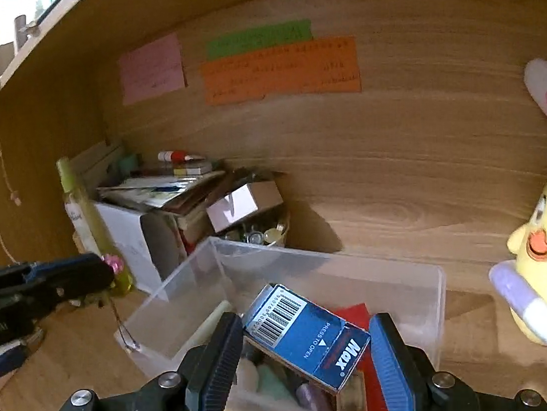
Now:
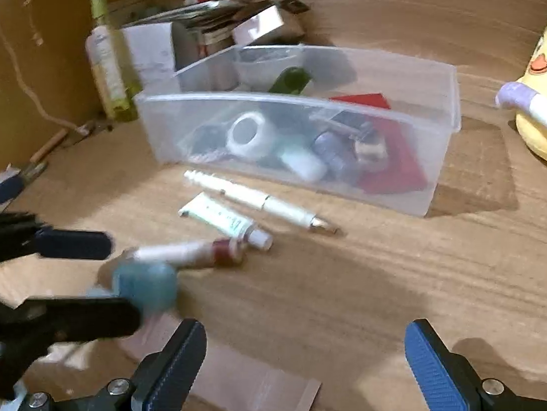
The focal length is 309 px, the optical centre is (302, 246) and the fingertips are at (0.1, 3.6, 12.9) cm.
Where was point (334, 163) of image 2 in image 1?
out of view
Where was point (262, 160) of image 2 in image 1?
[248, 406]
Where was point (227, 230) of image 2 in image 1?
out of view
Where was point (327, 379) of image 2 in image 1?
out of view
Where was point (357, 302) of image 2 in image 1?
out of view
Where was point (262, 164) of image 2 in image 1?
[248, 410]
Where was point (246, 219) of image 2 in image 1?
out of view
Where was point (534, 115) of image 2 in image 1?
[527, 323]
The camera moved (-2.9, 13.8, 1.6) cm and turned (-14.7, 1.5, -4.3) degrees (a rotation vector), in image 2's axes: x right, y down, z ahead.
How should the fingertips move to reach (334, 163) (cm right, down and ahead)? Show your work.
In image 1: out of view, so can't triangulate
Depth by eye ≈ 20.3 cm
Right of the camera = (x - centre x) · depth / focal length = (334 - 302) · 20.3 / 309 = 2.1 cm
Down from the camera = (y - centre y) · depth / focal length = (163 - 246) · 20.3 / 309 = -5.5 cm
Offset = (right, down, depth) - fingertips = (2.1, -5.5, 20.3) - (0.1, 3.6, 12.9) = (2.0, -9.1, 7.4) cm
Between the fingers? no
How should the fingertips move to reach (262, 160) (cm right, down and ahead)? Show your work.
In image 1: (248, 406)
Lens distortion: too large to triangulate
Depth by eye ≈ 22.9 cm
Right of the camera ≈ -3.1 cm
Down from the camera ≈ -6.6 cm
Offset = (right, down, depth) - fingertips = (-3.1, -6.6, 22.9) - (0.1, 3.6, 12.9) = (-3.2, -10.2, 10.0) cm
Between the fingers? no
